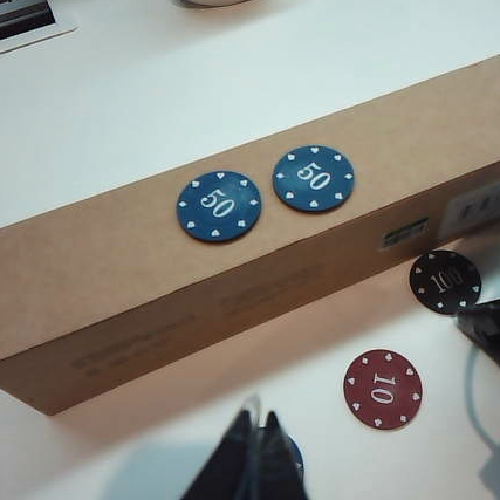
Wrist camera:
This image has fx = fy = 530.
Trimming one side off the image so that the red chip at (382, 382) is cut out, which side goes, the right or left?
right
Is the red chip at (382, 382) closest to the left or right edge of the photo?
right
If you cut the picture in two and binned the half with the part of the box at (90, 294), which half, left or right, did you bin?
left
